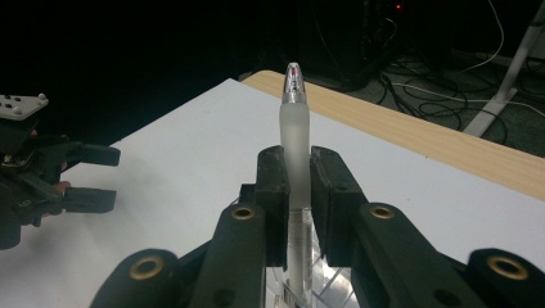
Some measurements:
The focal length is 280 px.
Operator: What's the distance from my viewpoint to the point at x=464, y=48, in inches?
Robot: around 68.4 in
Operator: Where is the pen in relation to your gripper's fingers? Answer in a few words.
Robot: Between the two fingers
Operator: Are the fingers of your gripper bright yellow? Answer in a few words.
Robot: No, they're black.
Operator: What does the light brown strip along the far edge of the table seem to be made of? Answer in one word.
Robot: Wood
